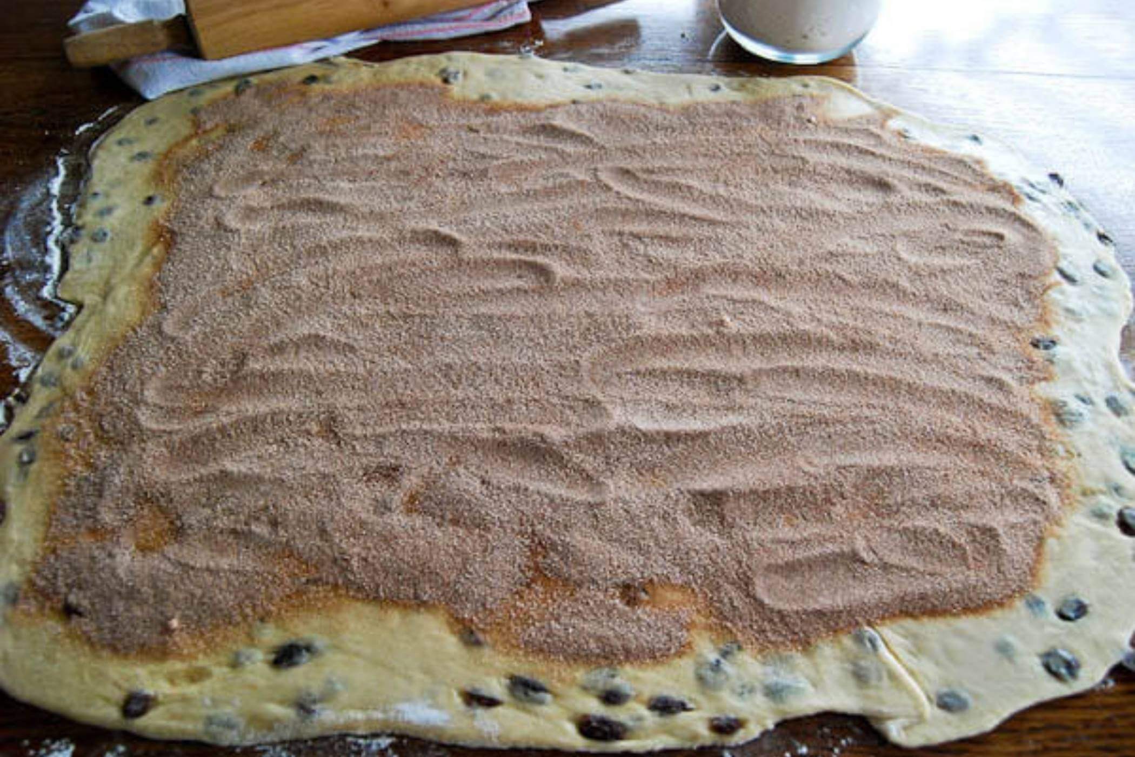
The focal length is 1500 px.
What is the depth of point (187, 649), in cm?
75.5
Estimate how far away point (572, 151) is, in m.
0.98
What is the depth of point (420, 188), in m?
0.96
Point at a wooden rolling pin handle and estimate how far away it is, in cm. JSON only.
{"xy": [126, 41], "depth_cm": 101.9}
